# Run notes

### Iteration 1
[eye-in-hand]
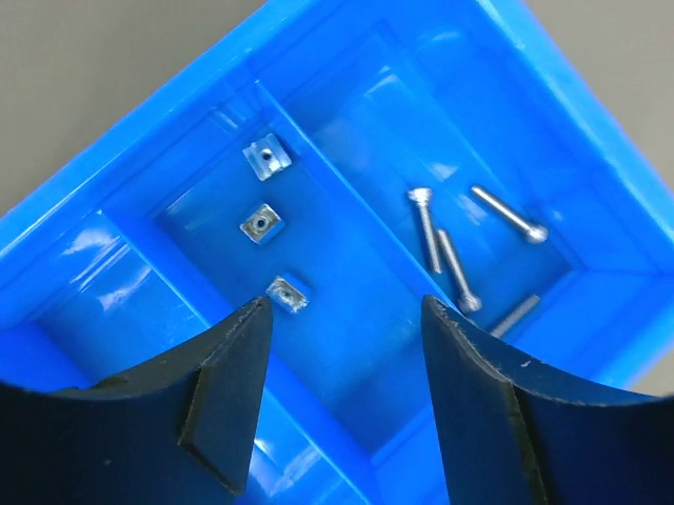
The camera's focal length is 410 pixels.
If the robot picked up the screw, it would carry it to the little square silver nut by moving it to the left in the frame.
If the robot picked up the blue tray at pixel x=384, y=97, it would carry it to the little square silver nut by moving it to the left in the frame.

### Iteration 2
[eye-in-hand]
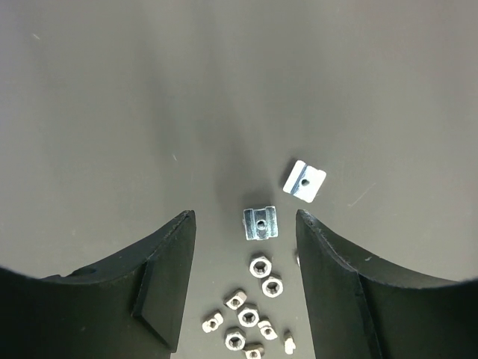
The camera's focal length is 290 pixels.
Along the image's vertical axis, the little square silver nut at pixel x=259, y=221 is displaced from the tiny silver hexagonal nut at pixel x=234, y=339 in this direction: up.

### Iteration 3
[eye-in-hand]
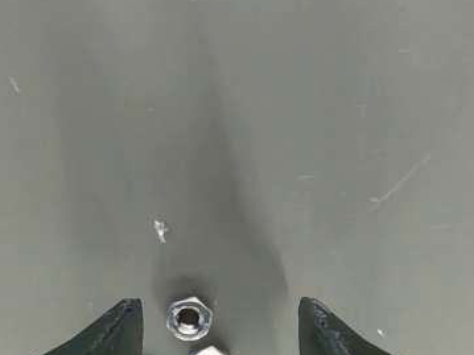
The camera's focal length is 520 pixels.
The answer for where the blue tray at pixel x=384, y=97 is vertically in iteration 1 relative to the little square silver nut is up.
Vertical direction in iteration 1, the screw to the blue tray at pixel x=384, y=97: up.
